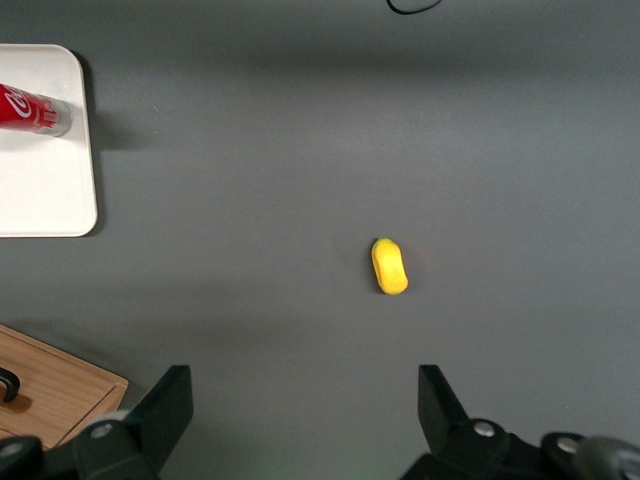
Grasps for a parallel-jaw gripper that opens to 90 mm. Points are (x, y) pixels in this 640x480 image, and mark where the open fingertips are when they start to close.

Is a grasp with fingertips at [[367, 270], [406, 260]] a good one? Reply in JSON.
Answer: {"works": true}

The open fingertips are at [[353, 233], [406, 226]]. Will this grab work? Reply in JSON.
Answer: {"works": false, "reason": "misses"}

